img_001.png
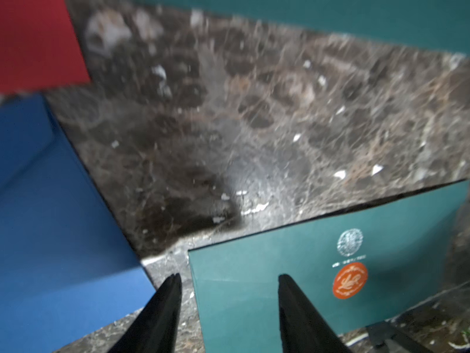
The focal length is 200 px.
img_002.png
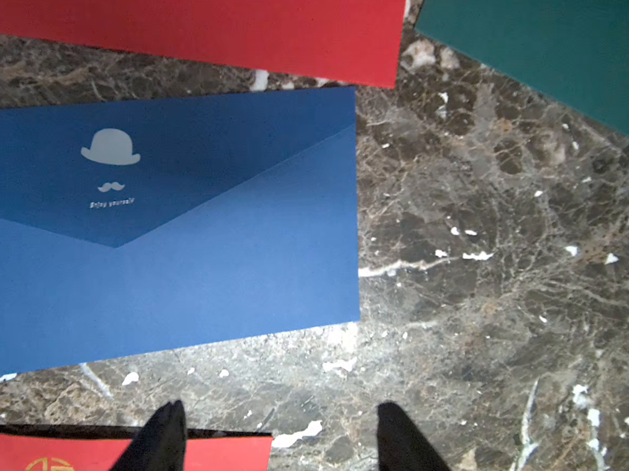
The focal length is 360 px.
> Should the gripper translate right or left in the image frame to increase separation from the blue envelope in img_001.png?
right
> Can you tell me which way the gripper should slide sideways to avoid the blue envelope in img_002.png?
right
